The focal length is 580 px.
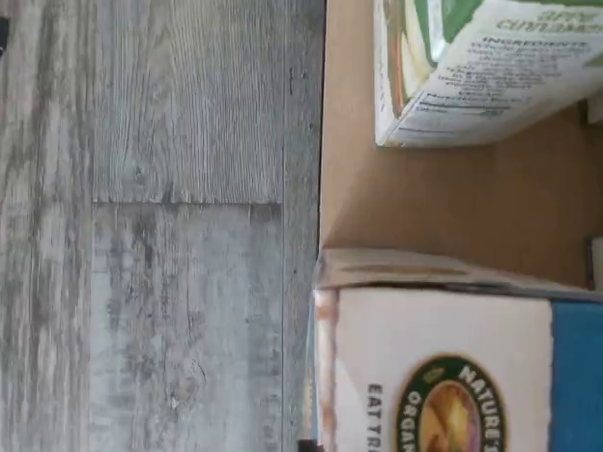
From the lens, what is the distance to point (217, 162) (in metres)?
0.403

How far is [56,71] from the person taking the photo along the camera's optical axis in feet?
1.351

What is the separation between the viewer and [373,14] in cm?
30.8

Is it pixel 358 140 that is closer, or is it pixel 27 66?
pixel 358 140

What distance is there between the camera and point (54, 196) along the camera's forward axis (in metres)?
0.408

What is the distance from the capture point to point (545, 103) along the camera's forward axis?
0.208m

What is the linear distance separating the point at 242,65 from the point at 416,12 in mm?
242

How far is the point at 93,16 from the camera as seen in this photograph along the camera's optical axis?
411 millimetres

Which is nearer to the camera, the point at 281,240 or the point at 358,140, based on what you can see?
the point at 358,140

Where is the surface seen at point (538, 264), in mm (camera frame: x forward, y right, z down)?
(310, 126, 20)

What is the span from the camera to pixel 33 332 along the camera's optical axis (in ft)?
1.333

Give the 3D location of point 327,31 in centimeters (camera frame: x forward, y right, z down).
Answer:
(32.2, 1.4, -10.6)

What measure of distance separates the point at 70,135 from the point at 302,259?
183 mm

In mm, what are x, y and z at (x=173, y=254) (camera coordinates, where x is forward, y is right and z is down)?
(402, -88, 20)

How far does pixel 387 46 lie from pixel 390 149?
84 millimetres

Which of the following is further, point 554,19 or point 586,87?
point 586,87

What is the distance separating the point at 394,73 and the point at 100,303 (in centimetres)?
27.2

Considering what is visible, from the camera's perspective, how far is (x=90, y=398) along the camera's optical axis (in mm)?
402

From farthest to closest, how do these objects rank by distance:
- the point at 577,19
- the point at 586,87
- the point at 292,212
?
the point at 292,212
the point at 586,87
the point at 577,19

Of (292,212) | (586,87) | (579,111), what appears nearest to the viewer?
(586,87)

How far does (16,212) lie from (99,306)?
0.087 metres

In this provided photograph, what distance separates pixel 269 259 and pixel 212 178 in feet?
0.224

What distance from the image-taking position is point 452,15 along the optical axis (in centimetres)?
13.8
